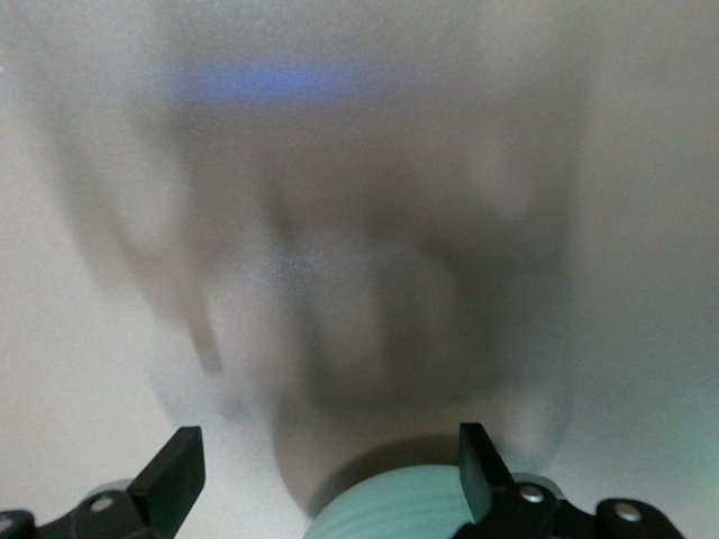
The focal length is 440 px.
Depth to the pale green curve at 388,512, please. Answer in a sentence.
It's roughly 16.8 cm from the lens.
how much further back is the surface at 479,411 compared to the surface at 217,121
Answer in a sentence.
It's 6.4 cm deeper.
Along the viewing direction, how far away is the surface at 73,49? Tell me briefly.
Depth: 10.5 cm.
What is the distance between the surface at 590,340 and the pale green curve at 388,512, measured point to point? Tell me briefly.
Around 10.2 cm, point to point.
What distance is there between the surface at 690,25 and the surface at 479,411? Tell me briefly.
Roughly 14.4 cm in a straight line.
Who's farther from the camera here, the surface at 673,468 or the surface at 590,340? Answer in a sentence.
I'd go with the surface at 673,468.
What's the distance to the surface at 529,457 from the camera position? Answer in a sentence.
Its depth is about 19.7 cm.
